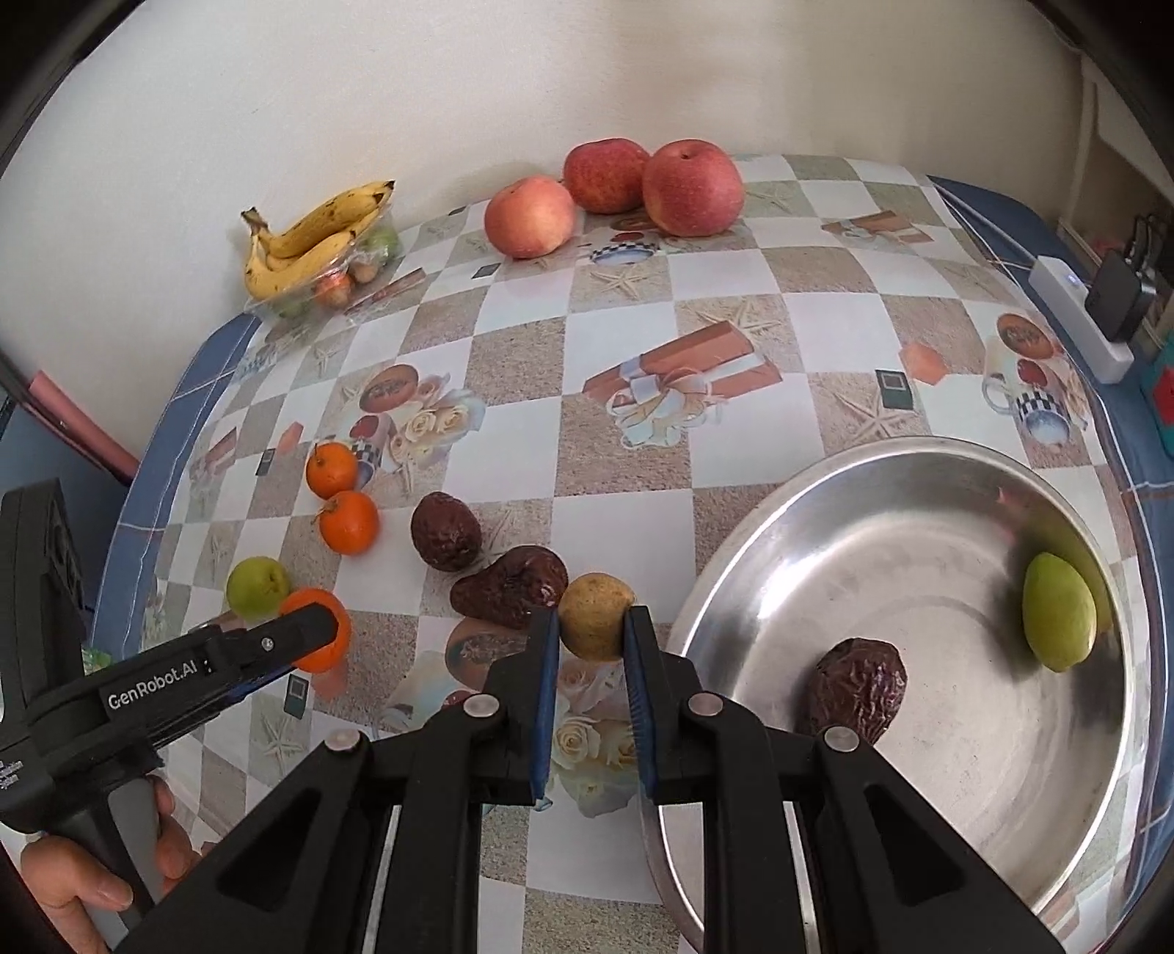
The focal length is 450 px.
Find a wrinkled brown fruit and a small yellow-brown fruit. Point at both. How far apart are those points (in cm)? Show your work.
Wrinkled brown fruit: at (856, 686), depth ≈ 12.3 cm
Small yellow-brown fruit: at (594, 614), depth ≈ 12.7 cm
Difference in the image plane ≈ 9.3 cm
Depth difference = 12.7 - 12.3 = 0.4 cm
Distance = √(difference in the image plane² + depth difference²) = √(9.3² + 0.4²) = 9.3 cm
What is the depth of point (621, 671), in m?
0.176
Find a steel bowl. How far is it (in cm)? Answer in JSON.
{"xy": [845, 515], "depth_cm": 16.4}
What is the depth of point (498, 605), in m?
0.175
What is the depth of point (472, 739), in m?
0.070
